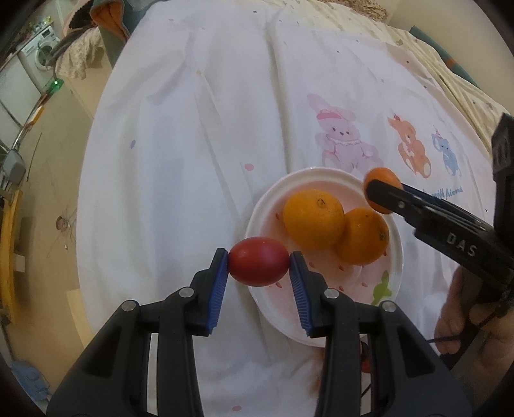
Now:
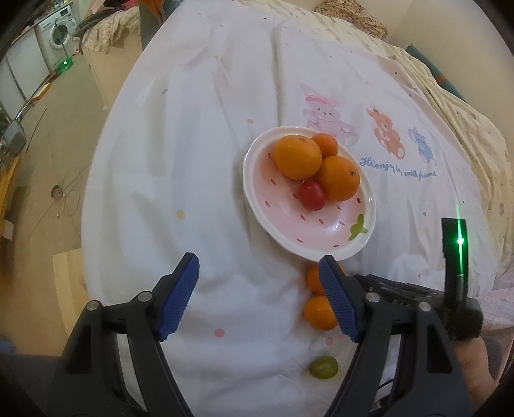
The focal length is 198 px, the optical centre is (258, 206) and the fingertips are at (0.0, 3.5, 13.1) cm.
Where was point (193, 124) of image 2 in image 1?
[174, 187]
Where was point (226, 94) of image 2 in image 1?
[214, 129]
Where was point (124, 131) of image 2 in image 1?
[99, 202]
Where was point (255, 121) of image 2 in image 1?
[255, 166]
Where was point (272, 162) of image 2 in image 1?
[282, 226]
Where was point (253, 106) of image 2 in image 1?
[251, 144]
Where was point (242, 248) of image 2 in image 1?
[251, 343]
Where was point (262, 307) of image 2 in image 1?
[276, 384]
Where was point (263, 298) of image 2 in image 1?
[276, 377]
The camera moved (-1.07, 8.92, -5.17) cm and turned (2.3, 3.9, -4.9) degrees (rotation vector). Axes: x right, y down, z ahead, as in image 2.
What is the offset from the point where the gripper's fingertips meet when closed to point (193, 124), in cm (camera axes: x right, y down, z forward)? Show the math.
In image 1: (174, 187)
Lens distortion: too large to triangulate
Estimated depth: about 23.7 cm
Right of the camera: about -8.7 cm
Down from the camera: about -10.9 cm
Offset = (right, down, depth) - fingertips = (-8.7, -10.9, 23.7) - (0.0, 3.5, 13.1) = (-8.7, -14.4, 10.6) cm
Between the fingers? no
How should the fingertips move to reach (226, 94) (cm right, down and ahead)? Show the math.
In image 1: (214, 129)
Lens distortion: too large to triangulate
Estimated depth: about 28.1 cm
Right of the camera: about -5.2 cm
Down from the camera: about -18.0 cm
Offset = (right, down, depth) - fingertips = (-5.2, -18.0, 28.1) - (0.0, 3.5, 13.1) = (-5.2, -21.5, 15.0) cm
Between the fingers? no
